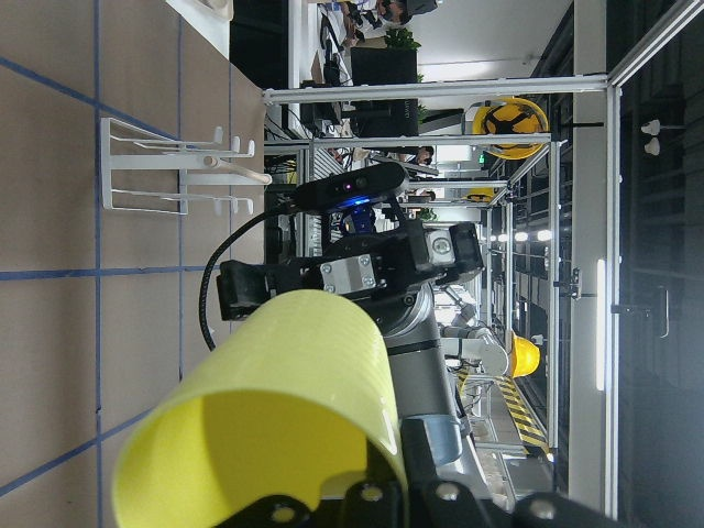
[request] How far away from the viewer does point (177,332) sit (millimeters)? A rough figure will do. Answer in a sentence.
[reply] Judging by eye, point (177,332) is 958 mm from the camera.
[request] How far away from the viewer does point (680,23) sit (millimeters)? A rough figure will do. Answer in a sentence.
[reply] Judging by eye, point (680,23) is 995 mm from the camera.
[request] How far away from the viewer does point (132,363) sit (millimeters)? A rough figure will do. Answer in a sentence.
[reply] Judging by eye, point (132,363) is 815 mm from the camera.
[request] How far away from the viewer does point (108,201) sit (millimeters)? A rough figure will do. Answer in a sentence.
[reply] Judging by eye, point (108,201) is 743 mm from the camera.
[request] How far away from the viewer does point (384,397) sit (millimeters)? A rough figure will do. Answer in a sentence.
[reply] Judging by eye, point (384,397) is 146 mm from the camera.
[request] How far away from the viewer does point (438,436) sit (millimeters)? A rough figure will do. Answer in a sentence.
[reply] Judging by eye, point (438,436) is 458 mm from the camera.
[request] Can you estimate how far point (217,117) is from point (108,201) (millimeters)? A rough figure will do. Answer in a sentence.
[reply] Point (108,201) and point (217,117) are 446 mm apart.
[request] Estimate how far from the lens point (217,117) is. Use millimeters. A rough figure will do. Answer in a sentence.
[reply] The range from the camera to point (217,117) is 1119 mm.
